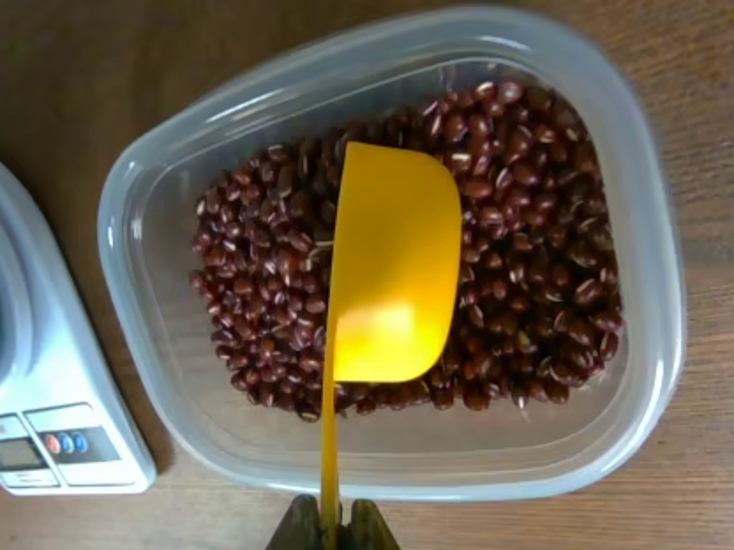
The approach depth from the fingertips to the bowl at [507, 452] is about 4.2 in.
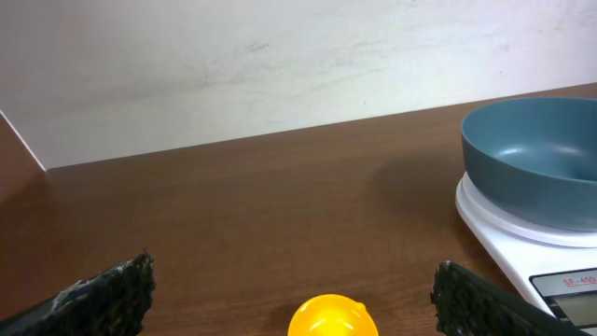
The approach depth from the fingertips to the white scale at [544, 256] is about 4.9 in.
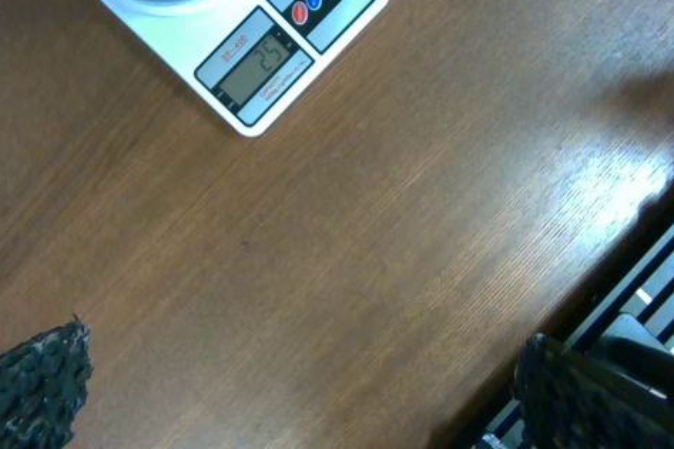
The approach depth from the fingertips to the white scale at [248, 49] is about 10.5 in.
